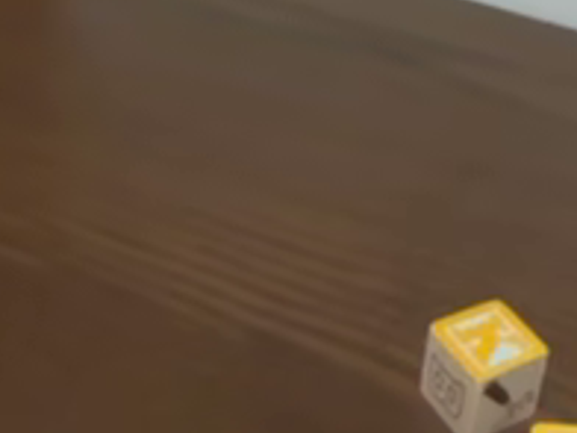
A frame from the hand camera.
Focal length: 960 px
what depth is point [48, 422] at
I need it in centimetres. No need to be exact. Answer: Roughly 33 centimetres
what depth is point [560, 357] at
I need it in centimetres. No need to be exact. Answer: Roughly 35 centimetres
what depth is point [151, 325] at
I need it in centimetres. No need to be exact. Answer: Roughly 37 centimetres
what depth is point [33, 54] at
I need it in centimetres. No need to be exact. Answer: Roughly 53 centimetres
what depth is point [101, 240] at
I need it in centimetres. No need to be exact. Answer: Roughly 41 centimetres
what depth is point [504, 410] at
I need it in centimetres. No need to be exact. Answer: Roughly 32 centimetres
